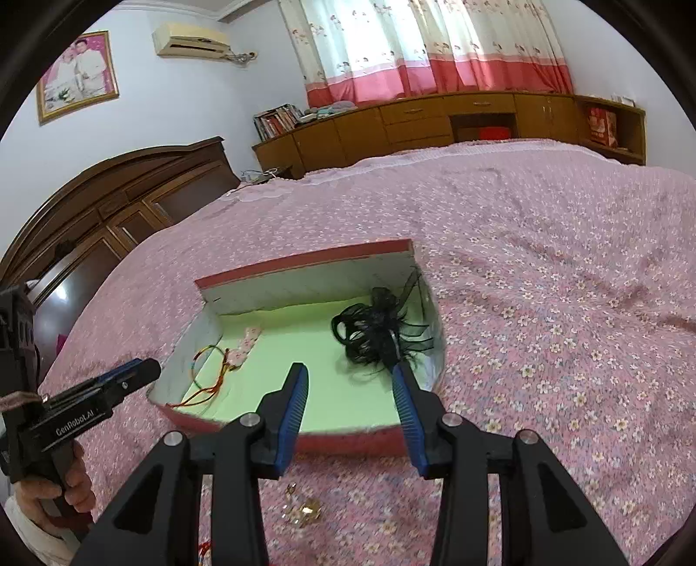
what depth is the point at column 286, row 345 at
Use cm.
27.9 cm

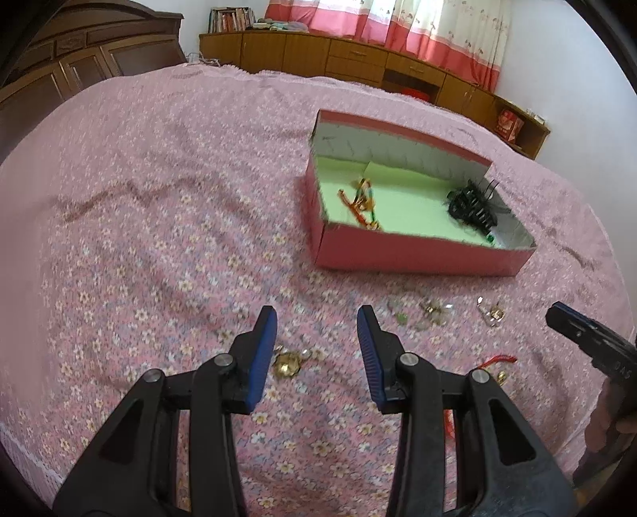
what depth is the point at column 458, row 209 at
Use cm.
27.7 cm

